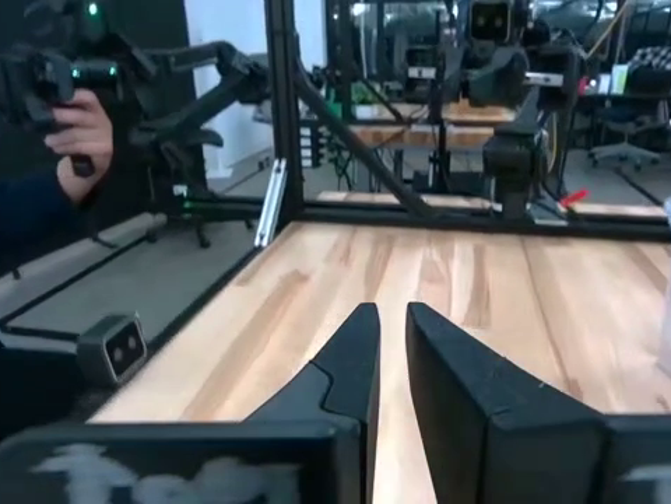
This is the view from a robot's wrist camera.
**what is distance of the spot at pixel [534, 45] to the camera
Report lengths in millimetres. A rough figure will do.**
It's about 473 millimeters away.

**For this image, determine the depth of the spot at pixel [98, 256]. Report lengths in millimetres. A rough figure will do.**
It's 2732 millimeters away.

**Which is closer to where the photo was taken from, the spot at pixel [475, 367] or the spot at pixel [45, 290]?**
The spot at pixel [475, 367] is nearer the lens.

